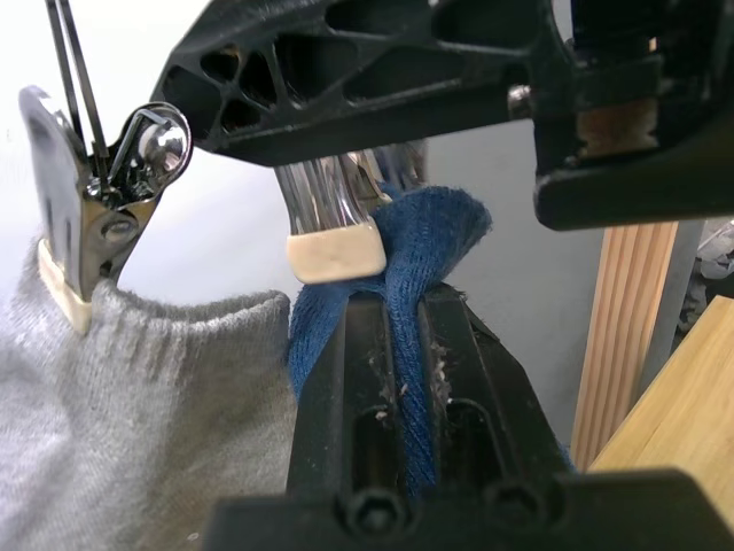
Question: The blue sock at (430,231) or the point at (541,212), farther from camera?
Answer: the blue sock at (430,231)

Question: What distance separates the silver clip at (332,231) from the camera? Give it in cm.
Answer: 9.4 centimeters

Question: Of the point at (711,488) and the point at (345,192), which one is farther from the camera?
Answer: the point at (711,488)

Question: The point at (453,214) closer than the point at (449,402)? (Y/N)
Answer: N

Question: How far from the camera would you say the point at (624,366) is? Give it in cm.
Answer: 33.7 centimeters

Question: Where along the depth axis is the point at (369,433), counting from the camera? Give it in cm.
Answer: 6.3 centimeters

